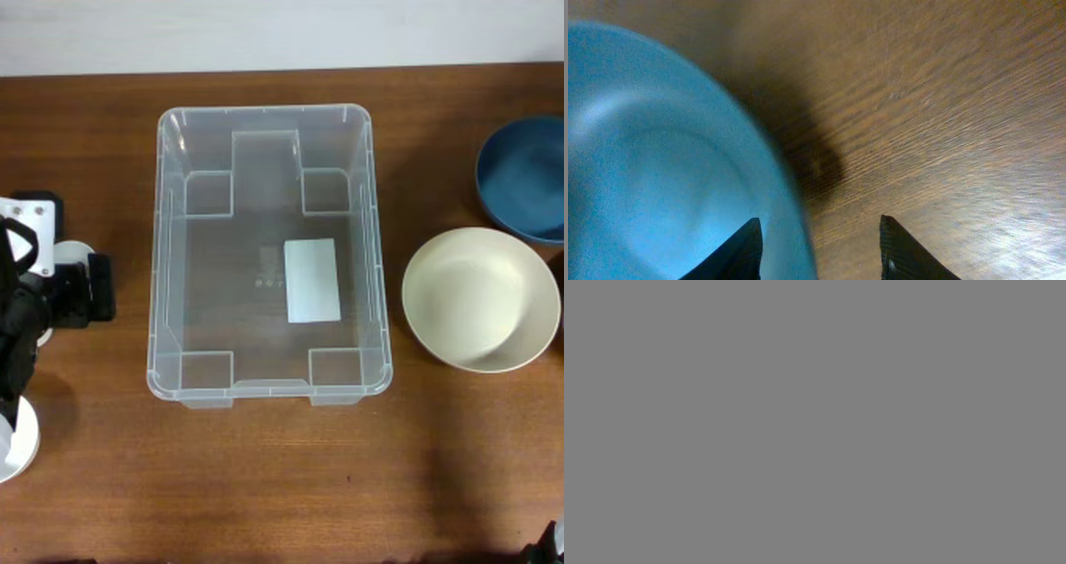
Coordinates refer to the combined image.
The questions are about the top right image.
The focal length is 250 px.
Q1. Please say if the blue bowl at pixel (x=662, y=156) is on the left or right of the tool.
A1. From what I can see, left.

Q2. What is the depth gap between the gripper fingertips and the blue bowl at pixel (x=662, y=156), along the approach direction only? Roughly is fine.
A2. 6 centimeters in the pointing direction.

